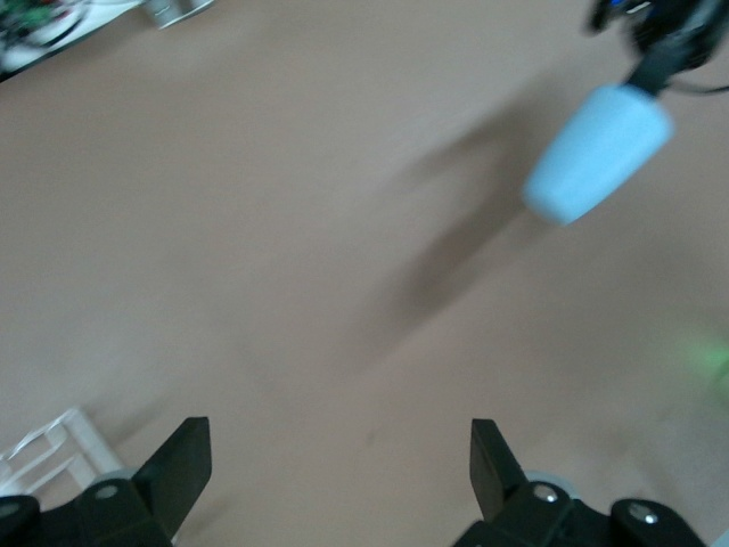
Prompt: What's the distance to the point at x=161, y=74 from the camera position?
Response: ~60.8 cm

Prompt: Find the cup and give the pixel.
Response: x=598, y=154

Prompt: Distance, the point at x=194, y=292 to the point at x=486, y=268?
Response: ~43.0 cm

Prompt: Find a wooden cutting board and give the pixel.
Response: This photo doesn't show any wooden cutting board.

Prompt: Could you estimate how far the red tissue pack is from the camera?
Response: I'd need a view that shows the red tissue pack, and this one doesn't.

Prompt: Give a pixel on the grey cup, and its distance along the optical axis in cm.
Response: I can't see the grey cup here.

